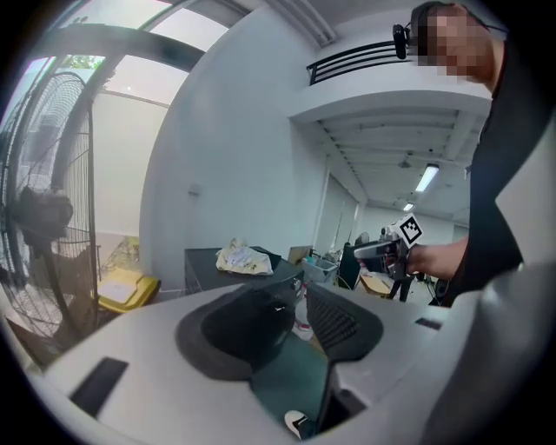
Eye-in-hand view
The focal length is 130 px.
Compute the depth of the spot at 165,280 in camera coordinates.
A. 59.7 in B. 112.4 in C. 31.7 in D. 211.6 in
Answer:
C
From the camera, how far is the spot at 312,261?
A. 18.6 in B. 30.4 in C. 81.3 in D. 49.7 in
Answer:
C
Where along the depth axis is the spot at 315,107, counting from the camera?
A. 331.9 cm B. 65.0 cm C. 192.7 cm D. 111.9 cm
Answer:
D
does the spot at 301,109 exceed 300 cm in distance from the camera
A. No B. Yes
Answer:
A
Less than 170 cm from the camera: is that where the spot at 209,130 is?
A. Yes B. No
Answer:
A
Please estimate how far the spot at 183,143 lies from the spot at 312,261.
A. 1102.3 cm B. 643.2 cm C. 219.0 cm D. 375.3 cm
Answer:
C
